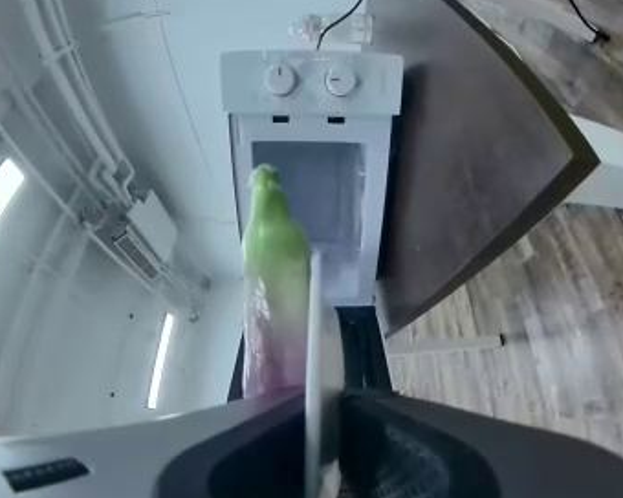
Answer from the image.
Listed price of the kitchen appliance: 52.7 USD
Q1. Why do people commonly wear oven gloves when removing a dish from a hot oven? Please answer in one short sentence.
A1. Oven gloves protect the hands from being burned.

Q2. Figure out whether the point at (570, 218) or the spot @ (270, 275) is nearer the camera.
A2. spot @ (270, 275)

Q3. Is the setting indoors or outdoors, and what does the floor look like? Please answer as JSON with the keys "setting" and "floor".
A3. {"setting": "indoors", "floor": "wood-look planks"}

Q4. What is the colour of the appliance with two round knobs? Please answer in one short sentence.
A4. The appliance is white.

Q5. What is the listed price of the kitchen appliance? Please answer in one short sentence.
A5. The listed price is 52.7 USD.

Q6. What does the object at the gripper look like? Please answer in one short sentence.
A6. It is an elongated object, green towards one end and pinkish towards the other, with a shiny, plastic-like covering.

